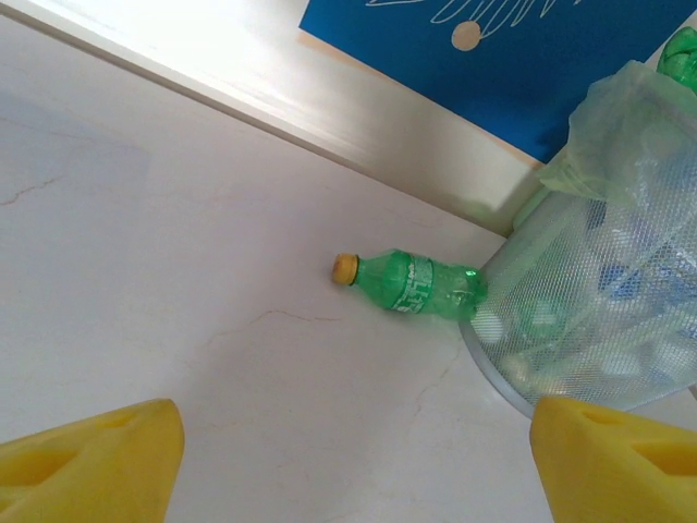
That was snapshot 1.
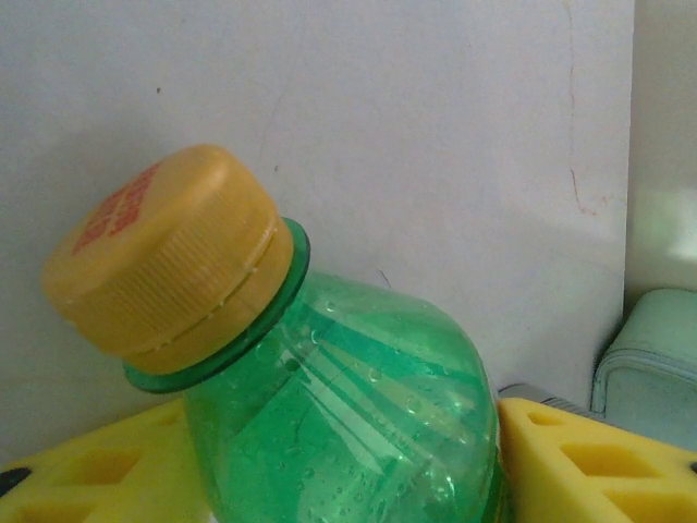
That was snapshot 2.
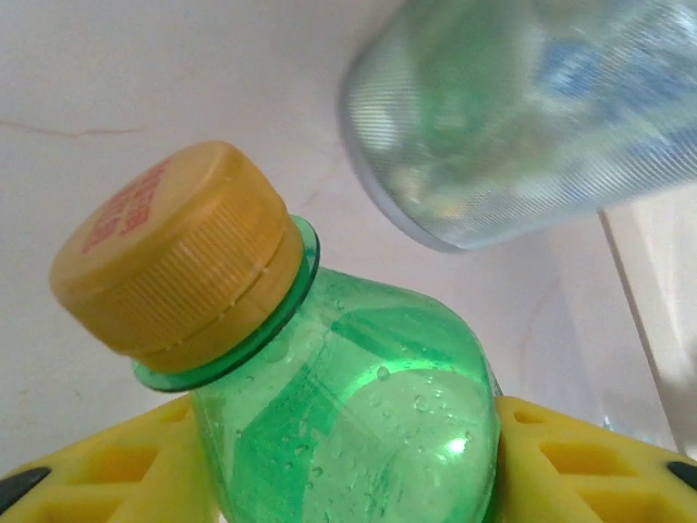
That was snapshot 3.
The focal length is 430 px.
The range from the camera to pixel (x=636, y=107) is 21.8cm.
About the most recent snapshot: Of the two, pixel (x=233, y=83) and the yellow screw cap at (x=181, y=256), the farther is pixel (x=233, y=83).
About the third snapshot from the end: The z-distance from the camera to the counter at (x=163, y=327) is 31.4cm.
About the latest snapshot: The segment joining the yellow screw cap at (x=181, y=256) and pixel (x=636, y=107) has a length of 24.6cm.
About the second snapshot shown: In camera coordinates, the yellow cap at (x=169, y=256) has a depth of 5.4cm.
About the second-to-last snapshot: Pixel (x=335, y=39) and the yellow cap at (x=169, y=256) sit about 6.1cm from each other.
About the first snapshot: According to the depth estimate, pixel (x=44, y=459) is 7.2cm from the camera.
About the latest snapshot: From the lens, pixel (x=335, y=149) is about 34.2cm away.
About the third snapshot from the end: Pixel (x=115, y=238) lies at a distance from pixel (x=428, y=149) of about 44.6cm.
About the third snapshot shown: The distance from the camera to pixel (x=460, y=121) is 27.1cm.
